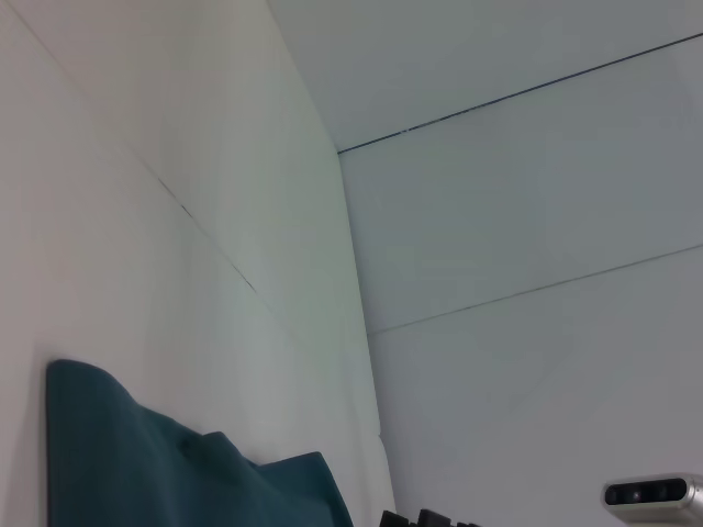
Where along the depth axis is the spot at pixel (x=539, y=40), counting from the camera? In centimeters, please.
Roughly 114 cm from the viewpoint.
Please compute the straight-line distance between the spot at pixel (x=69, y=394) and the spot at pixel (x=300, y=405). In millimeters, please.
It comes to 360 mm.
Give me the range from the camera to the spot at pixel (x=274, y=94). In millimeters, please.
Depth: 901 mm.
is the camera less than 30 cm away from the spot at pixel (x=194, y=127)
No
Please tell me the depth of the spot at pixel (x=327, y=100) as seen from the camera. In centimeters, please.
Roughly 118 cm.
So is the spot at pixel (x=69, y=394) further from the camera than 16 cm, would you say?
Yes
